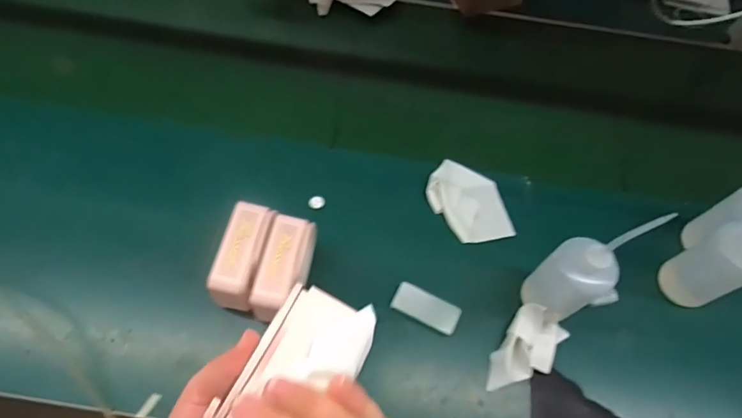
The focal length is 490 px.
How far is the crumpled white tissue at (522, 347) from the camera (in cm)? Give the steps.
Opposite edges: (544, 306), (491, 391)
Physical span ≈ 13.5 cm
Span in pixels = √((544 - 491)² + (391 - 306)²) = 100 px
Depth = focal length × physical span / span in pixels = 490 × 13.5 / 100 = 66.2 cm
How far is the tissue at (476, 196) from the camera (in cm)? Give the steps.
Opposite edges: (444, 159), (513, 236)
Physical span ≈ 16.6 cm
Span in pixels = √((513 - 444)² + (236 - 159)²) = 103 px
Depth = focal length × physical span / span in pixels = 490 × 16.6 / 103 = 79.0 cm
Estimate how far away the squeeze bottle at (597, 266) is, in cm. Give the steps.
Opposite edges: (522, 301), (677, 213)
Physical span ≈ 22.7 cm
Span in pixels = √((677 - 522)² + (301 - 213)²) = 178 px
Depth = focal length × physical span / span in pixels = 490 × 22.7 / 178 = 62.5 cm
